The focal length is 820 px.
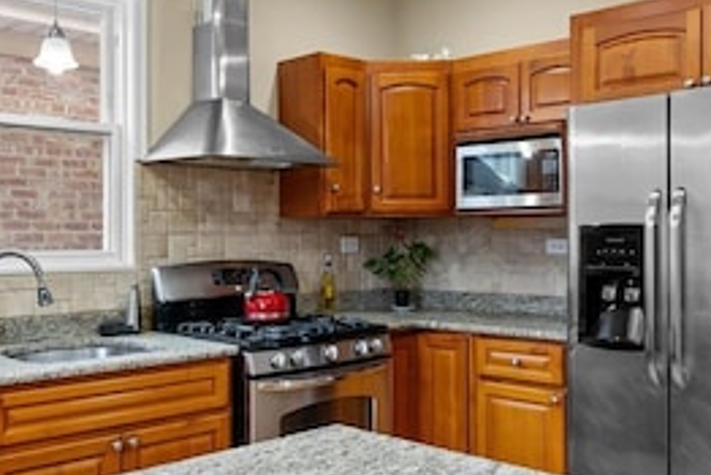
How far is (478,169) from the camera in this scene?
409cm

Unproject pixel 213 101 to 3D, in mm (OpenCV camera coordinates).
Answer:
(-650, -611, 3653)

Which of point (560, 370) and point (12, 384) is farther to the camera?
point (560, 370)

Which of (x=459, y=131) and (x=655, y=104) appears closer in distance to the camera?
(x=655, y=104)

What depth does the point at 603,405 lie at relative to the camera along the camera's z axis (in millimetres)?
3040

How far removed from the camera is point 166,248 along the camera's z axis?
12.1 feet

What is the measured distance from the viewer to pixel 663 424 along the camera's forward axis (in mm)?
2885

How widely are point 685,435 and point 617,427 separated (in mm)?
240

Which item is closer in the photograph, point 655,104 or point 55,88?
point 655,104

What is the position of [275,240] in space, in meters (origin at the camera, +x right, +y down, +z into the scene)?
(-0.42, 0.01, 4.19)

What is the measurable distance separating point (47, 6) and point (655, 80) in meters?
2.44

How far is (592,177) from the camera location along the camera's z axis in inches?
121

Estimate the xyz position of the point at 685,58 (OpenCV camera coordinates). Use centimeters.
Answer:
(118, -65, 305)

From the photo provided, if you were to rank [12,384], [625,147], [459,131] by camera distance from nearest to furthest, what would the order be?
1. [12,384]
2. [625,147]
3. [459,131]

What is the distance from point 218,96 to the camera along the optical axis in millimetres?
3723

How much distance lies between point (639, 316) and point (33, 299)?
230 cm

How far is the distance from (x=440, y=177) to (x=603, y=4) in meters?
1.14

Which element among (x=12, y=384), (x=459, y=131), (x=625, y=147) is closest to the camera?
(x=12, y=384)

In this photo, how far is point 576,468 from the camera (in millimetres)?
3109

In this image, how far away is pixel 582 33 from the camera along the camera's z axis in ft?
10.9

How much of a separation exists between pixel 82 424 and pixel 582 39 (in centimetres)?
238

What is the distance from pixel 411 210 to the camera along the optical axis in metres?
4.20

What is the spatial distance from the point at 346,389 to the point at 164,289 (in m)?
0.93
